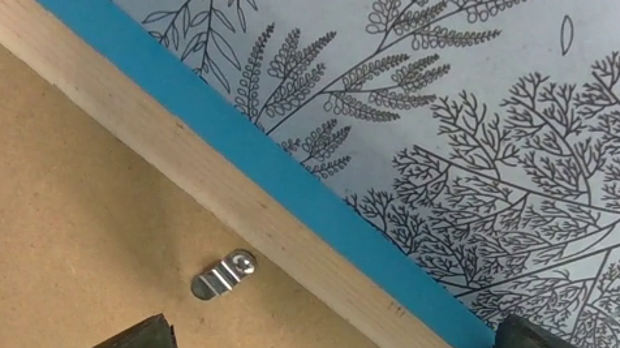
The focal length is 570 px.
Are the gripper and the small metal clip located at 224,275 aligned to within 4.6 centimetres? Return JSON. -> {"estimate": true}
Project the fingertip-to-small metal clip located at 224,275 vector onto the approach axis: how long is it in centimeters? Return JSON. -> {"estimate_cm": 1.5}
